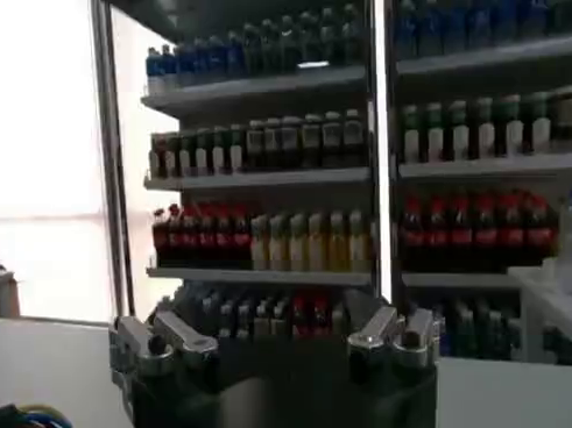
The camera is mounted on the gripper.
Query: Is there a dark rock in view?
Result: no
Query: Point to any drink shelves.
Result: [352, 140]
Query: For this image, determine the depth of the surface at [46, 105]. Answer in m. Digits only.
Result: 2.41
